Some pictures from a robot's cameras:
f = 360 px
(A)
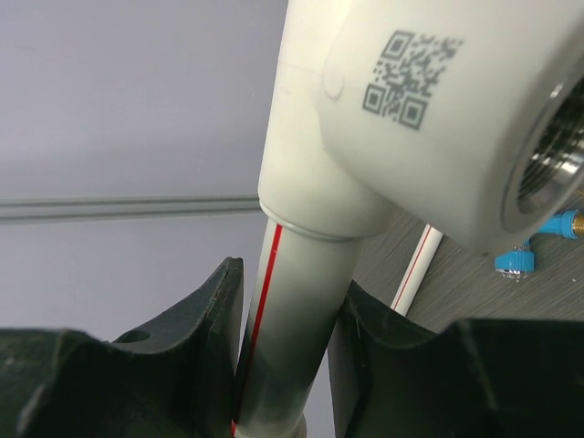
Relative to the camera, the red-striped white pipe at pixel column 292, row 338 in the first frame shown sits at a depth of 3.9 inches.
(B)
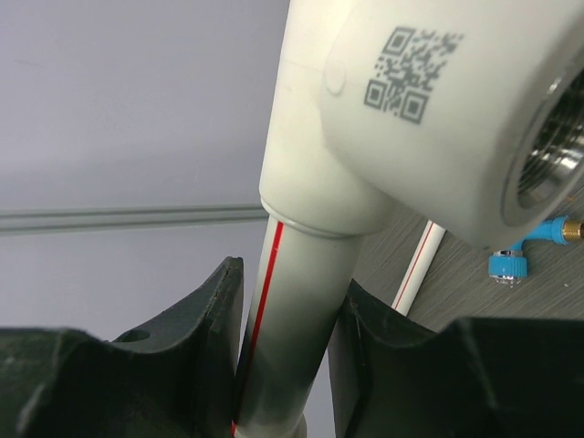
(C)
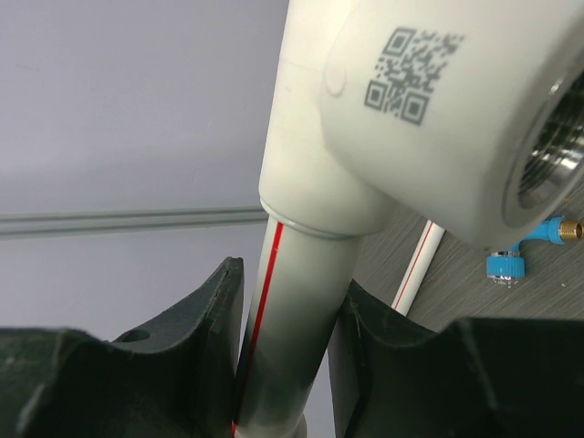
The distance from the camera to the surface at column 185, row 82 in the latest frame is 20.6 inches.
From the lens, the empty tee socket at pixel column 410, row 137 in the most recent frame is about 2.3 inches away.
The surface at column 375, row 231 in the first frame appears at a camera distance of 3.2 inches.
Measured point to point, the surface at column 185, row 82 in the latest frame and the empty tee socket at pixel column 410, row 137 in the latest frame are 21.0 inches apart.
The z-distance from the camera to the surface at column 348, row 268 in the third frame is 3.8 inches.
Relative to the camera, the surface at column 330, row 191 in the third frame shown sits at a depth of 3.1 inches.
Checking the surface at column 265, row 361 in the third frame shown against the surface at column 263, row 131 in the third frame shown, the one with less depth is the surface at column 265, row 361 in the third frame shown.
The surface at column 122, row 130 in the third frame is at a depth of 21.2 inches.
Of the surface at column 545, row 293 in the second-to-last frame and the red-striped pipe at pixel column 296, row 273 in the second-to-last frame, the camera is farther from the surface at column 545, row 293 in the second-to-last frame.
